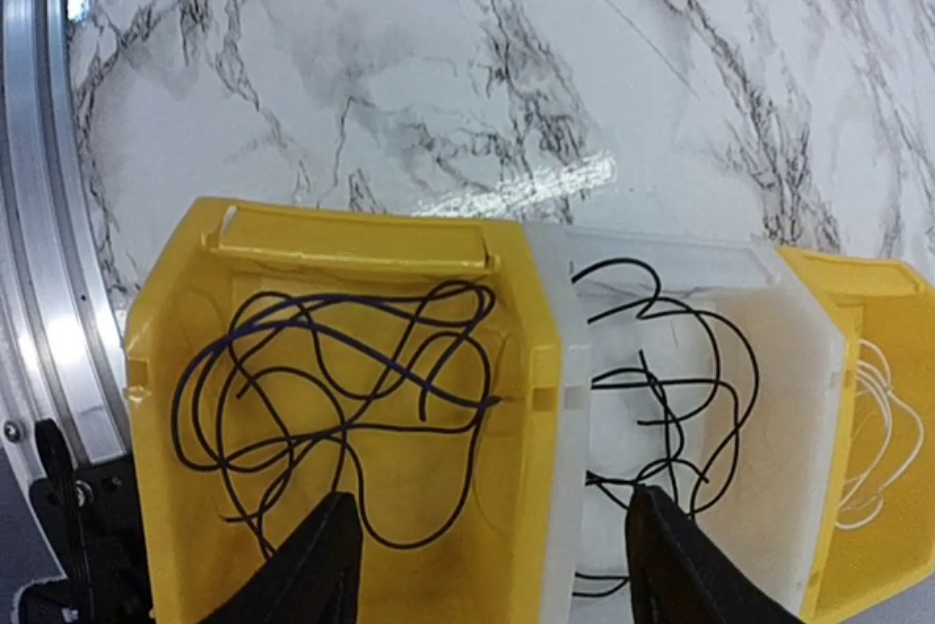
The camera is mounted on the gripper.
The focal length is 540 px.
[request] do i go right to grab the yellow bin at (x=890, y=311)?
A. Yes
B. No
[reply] A
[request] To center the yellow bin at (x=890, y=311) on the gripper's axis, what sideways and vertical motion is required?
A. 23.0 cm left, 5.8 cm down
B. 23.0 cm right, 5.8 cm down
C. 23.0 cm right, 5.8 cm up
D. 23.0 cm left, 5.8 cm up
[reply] B
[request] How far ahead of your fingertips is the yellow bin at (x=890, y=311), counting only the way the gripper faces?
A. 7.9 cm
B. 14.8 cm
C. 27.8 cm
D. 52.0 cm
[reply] B
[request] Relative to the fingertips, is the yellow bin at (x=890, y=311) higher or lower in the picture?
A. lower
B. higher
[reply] B
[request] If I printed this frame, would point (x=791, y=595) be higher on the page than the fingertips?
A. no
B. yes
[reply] A
